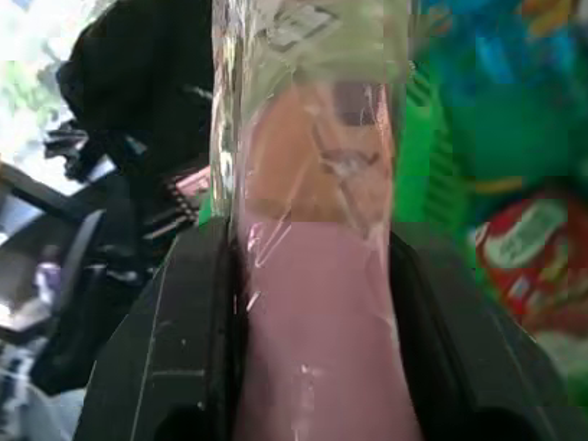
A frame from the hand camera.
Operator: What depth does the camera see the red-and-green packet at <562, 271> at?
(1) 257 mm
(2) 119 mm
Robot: 1
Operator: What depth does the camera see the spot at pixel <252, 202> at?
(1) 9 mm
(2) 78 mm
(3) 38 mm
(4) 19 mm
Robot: 2
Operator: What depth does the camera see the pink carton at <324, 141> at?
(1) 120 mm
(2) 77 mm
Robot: 2
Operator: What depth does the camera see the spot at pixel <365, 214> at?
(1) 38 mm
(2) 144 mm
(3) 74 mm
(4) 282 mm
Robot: 3
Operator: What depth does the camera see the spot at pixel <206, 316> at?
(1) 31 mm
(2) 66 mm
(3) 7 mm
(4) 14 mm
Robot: 2
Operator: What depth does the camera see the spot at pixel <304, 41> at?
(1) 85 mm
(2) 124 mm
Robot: 1
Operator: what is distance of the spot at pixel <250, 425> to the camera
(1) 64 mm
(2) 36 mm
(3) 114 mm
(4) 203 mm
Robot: 1
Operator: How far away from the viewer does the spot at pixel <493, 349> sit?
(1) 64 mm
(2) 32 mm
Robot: 1
